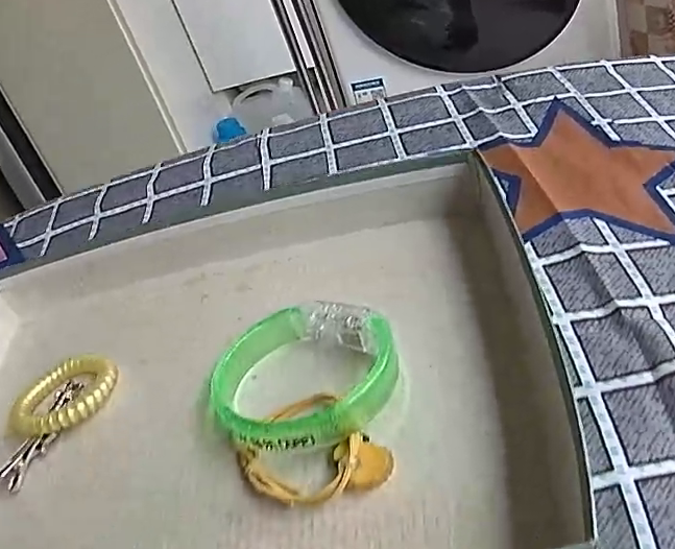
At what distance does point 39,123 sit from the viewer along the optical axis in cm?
104.7

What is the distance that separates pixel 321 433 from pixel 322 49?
1.08m

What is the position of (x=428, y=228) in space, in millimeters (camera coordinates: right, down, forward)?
(46, -25, 326)

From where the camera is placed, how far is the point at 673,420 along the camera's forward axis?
208mm

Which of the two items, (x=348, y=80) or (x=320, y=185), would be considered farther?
(x=348, y=80)

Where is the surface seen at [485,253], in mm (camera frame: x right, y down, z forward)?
(70, -12, 299)

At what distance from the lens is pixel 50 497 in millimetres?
245

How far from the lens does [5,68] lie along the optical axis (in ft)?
3.18

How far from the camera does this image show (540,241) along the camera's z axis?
300 mm

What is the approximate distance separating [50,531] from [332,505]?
0.398 feet

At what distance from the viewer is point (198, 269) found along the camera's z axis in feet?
1.13

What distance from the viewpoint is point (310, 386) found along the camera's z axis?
258 millimetres

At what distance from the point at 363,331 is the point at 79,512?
139mm

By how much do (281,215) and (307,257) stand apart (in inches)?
1.01

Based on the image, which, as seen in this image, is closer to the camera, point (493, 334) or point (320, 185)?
point (493, 334)

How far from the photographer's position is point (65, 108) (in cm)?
103.1

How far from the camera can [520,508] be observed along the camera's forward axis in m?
0.20

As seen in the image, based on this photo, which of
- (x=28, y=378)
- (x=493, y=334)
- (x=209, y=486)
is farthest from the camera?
(x=28, y=378)

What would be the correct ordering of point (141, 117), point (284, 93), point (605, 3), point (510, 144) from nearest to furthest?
point (510, 144) → point (141, 117) → point (605, 3) → point (284, 93)

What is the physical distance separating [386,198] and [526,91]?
0.17 m

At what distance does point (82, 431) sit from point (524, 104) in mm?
333

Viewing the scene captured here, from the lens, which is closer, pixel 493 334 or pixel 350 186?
pixel 493 334

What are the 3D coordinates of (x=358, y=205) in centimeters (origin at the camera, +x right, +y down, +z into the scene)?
(1.1, -3.6, 32.8)
